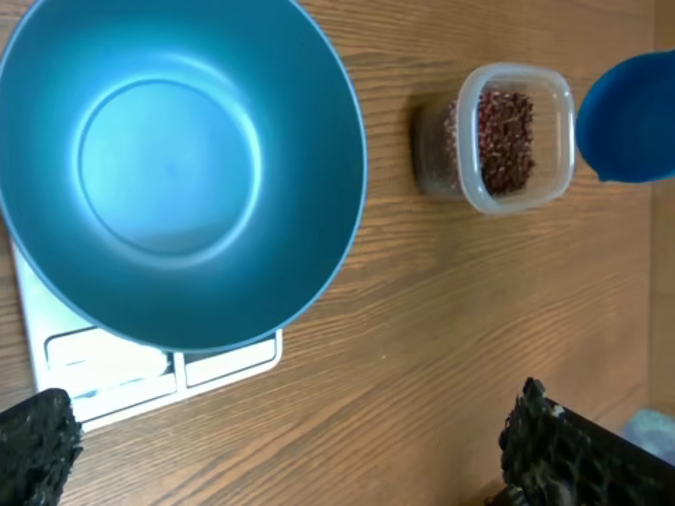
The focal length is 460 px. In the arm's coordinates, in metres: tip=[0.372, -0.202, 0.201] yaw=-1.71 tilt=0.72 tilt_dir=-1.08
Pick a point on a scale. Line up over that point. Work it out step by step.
Scale: pixel (123, 378)
Spot straight below the gripper: (132, 316)
Gap right in the image ≈ 0.013 m
Gap up in the image ≈ -0.050 m
Image right, in the arm's axes = (cos(yaw), sin(yaw)) = (cos(-1.71), sin(-1.71)) = (-0.139, -0.990)
Image up, in the arm's axes = (-sin(yaw), cos(yaw)) = (0.990, -0.139)
Move = gap right × image right + gap up × image up = 0.013 × (-0.139, -0.990) + (-0.050) × (0.990, -0.139) = (-0.051, -0.006) m
Goal = tip + move = (0.372, -0.202) + (-0.051, -0.006) = (0.321, -0.208) m
Distance to move = √((-0.051)² + (-0.006)²) = 0.051 m
Lined up before moving (within 0.02 m)? 0.051 ≥ 0.02, so no
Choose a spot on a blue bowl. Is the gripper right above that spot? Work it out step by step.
Blue bowl: pixel (176, 132)
Spot straight below the gripper: (132, 316)
Gap right in the image ≈ 0.037 m
Gap up in the image ≈ 0.090 m
Image right, in the arm's axes = (cos(yaw), sin(yaw)) = (cos(-1.71), sin(-1.71)) = (-0.139, -0.990)
Image up, in the arm's axes = (-sin(yaw), cos(yaw)) = (0.990, -0.139)
Move = gap right × image right + gap up × image up = 0.037 × (-0.139, -0.990) + 0.090 × (0.990, -0.139) = (0.084, -0.049) m
Goal = tip + move = (0.372, -0.202) + (0.084, -0.049) = (0.456, -0.251) m
Distance to move = √(0.084² + (-0.049)²) = 0.097 m
Lined up (within 0.02 m)? 0.097 ≥ 0.02, so no
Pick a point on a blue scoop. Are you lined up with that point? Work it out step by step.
Blue scoop: pixel (660, 107)
Spot straight below the gripper: (132, 316)
Gap right in the image ≈ 0.324 m
Gap up in the image ≈ 0.124 m
Image right, in the arm's axes = (cos(yaw), sin(yaw)) = (cos(-1.71), sin(-1.71)) = (-0.139, -0.990)
Image up, in the arm's axes = (-sin(yaw), cos(yaw)) = (0.990, -0.139)
Move = gap right × image right + gap up × image up = 0.324 × (-0.139, -0.990) + 0.124 × (0.990, -0.139) = (0.078, -0.338) m
Goal = tip + move = (0.372, -0.202) + (0.078, -0.338) = (0.450, -0.540) m
Distance to move = √(0.078² + (-0.338)²) = 0.347 m
Lined up (within 0.02 m)? 0.347 ≥ 0.02, so no
